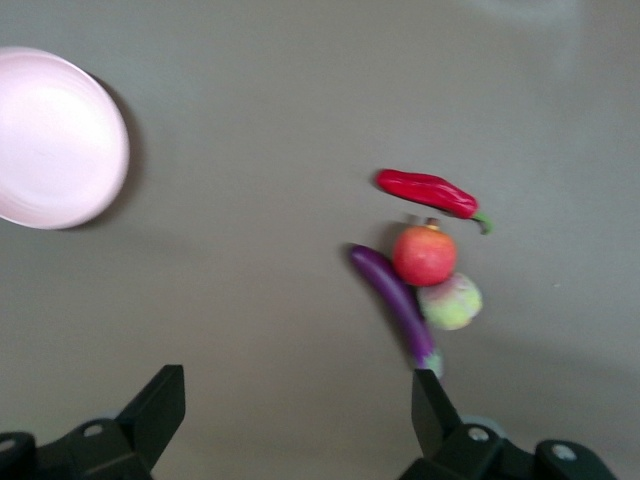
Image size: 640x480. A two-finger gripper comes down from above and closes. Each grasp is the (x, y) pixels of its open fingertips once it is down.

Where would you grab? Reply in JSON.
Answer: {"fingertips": [[417, 210], [433, 167]]}

